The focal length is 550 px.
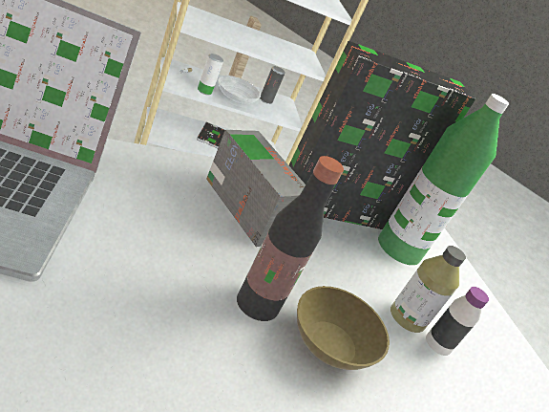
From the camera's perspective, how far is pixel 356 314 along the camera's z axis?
0.753 meters

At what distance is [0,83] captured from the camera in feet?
2.527

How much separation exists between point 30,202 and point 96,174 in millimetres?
130

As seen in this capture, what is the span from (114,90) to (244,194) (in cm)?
23.4

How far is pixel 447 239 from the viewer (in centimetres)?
107.6

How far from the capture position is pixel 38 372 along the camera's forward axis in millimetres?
548

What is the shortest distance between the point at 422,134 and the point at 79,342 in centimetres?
59.4

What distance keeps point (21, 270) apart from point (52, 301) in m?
0.049

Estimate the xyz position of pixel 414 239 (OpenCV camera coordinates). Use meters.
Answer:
(0.237, 0.056, 0.916)

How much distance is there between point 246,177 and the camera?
0.832 meters

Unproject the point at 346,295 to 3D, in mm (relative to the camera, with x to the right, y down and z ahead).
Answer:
(99, 124, 754)

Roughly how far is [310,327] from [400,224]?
287 mm

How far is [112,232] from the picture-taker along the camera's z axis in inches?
29.07

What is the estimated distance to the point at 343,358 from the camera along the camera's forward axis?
2.315 feet

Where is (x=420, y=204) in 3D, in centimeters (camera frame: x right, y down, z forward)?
(23.9, -0.3, 89.0)

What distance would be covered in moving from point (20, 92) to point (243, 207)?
0.341 meters

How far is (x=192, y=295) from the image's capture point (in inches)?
27.63

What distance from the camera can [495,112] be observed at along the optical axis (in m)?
0.813
